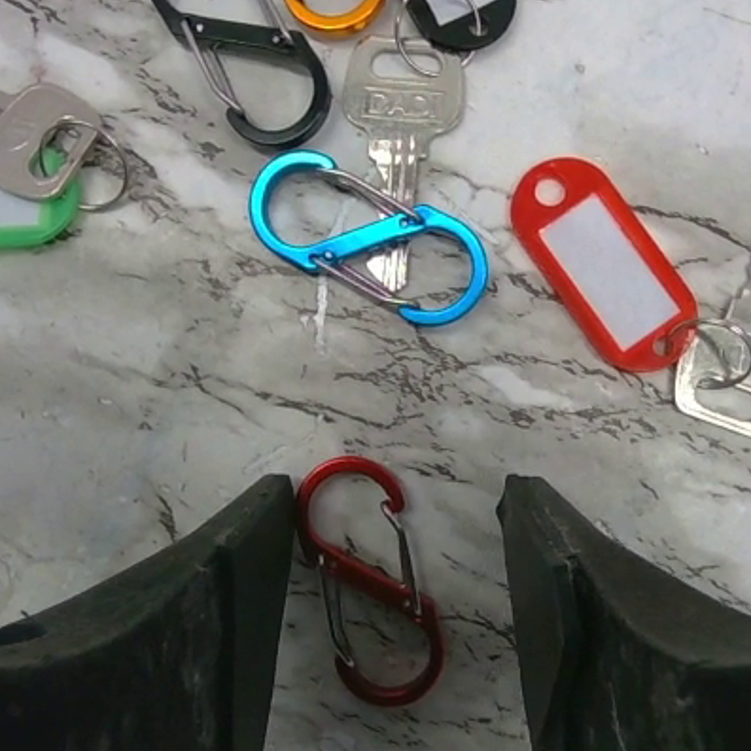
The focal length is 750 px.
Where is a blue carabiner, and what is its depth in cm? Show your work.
Pixel: (405, 220)
Opposite edges: (254, 182), (481, 294)
Span in the image = √((481 - 254)² + (294 - 182)²) = 253 px
Actual span ≈ 5.1 cm
Depth = focal length · actual span / span in the image = 750 · 5.1 / 253 = 15.1 cm
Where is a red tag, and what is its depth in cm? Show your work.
Pixel: (587, 243)
Opposite edges: (535, 166), (673, 363)
Span in the image = √((673 - 535)² + (363 - 166)²) = 241 px
Actual span ≈ 4.9 cm
Depth = focal length · actual span / span in the image = 750 · 4.9 / 241 = 15.2 cm
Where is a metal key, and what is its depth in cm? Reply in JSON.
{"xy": [700, 371], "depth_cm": 15.2}
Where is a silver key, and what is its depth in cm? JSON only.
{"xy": [10, 125], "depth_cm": 15.3}
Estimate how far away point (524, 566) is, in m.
0.128
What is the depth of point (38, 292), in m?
0.156
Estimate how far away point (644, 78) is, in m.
0.155
